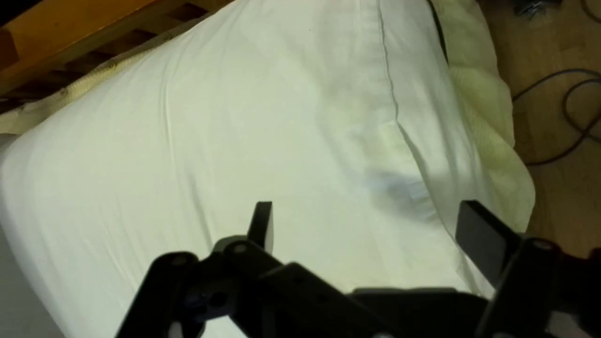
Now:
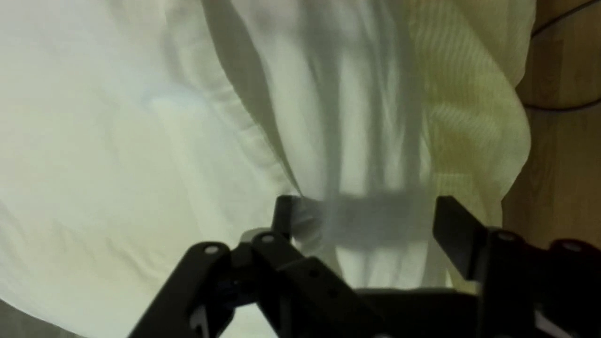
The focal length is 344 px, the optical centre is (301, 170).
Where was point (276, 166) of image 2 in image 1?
[431, 212]
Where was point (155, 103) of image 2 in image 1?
[361, 188]
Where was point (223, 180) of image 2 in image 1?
[399, 225]
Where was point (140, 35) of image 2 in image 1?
[364, 155]
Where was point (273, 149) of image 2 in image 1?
[429, 203]
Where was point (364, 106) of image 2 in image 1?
[465, 175]
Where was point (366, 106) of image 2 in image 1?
[465, 175]
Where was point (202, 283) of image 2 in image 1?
on the gripper
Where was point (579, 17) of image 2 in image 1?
[532, 93]
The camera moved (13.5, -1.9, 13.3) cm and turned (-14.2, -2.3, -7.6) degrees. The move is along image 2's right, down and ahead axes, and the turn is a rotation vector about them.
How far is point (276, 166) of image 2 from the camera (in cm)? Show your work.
Same point in image 1: (431, 212)
Lens distortion: small
Corrected for the turn = (431, 212) rotated by (14.2, 2.3, 7.6) degrees = (445, 145)
Parallax in x = 445 - 276 = 169 px
Pixels from centre = 445 - 301 = 144 px
Depth = (focal length * move right - pixels from centre * move ahead) / parallax = (344 * 13.5 - 144 * 13.3) / 169 = (4644 - 1915.2) / 169 = 2728.8 / 169 = 16.1 cm
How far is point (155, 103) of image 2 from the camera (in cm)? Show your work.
Same point in image 1: (361, 188)
Lens distortion: small
Corrected for the turn = (361, 188) rotated by (14.2, 2.3, 7.6) degrees = (379, 111)
Parallax in x = 379 - 155 = 224 px
Pixels from centre = 379 - 301 = 78 px
Depth = (focal length * move right - pixels from centre * move ahead) / parallax = (344 * 13.5 - 78 * 13.3) / 224 = (4644 - 1037.4) / 224 = 3606.6 / 224 = 16.1 cm
